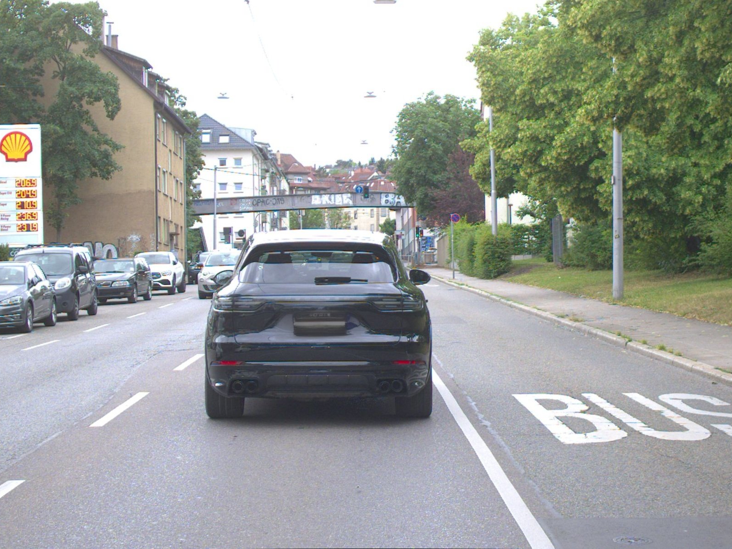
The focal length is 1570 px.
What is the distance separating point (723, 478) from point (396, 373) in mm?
3160

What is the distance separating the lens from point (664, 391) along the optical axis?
16455 mm

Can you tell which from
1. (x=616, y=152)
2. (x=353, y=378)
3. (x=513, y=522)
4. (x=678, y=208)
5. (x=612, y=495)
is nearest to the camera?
(x=513, y=522)

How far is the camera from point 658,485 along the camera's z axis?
10073mm

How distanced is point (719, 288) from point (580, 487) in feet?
83.5

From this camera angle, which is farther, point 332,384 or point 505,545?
point 332,384

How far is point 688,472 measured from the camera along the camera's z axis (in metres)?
10.6

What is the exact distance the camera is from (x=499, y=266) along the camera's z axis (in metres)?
67.0

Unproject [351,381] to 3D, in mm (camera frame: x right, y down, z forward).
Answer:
(-114, 849, 12533)

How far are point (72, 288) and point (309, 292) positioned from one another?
81.7 feet

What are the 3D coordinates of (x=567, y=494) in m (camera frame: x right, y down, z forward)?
(1.24, 1.35, 9.69)

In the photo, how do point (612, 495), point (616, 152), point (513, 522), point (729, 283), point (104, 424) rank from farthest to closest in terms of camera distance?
point (616, 152), point (729, 283), point (104, 424), point (612, 495), point (513, 522)

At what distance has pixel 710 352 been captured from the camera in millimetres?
20545

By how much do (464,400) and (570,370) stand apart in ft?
13.6

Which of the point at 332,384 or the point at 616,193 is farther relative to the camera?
the point at 616,193

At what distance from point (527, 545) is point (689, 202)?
32.0m

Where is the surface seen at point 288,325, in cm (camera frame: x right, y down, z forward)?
(-62, 40, 1259)

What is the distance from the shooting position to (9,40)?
79.7 metres

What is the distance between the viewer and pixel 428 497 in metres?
9.58

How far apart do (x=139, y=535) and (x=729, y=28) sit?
22085 millimetres

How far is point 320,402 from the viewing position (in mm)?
12746

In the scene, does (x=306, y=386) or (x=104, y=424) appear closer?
(x=306, y=386)

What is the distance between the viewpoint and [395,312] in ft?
41.8
